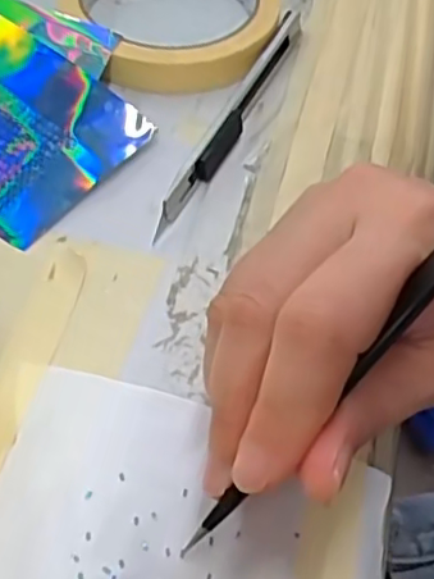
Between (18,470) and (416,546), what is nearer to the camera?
(18,470)

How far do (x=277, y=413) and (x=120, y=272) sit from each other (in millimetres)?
105

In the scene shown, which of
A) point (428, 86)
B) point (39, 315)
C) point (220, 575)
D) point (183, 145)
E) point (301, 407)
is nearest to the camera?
point (301, 407)

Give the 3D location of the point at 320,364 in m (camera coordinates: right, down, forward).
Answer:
(0.022, 0.016, 0.161)

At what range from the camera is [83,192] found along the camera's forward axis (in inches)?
10.67

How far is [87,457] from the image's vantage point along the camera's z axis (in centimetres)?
21.2

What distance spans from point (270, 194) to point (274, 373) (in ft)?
0.397

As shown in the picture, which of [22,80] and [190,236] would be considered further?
[22,80]

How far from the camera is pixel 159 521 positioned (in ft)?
0.668

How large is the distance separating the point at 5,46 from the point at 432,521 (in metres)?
0.306

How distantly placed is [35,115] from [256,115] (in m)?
0.088

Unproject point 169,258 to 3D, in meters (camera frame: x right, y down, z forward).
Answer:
(-0.017, -0.011, 0.259)

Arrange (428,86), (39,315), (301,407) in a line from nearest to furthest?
(301,407)
(39,315)
(428,86)

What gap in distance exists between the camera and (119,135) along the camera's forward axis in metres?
0.286

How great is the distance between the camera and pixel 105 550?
0.650 feet

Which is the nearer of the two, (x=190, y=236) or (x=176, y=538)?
(x=176, y=538)

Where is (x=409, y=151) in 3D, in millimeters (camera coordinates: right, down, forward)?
(76, -55, 297)

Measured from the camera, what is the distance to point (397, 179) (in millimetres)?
190

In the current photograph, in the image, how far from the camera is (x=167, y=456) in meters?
0.215

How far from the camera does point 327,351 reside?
160 millimetres

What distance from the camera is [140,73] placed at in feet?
1.004

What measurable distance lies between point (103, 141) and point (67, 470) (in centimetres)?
13.1

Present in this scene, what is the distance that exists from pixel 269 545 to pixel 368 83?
0.194 m
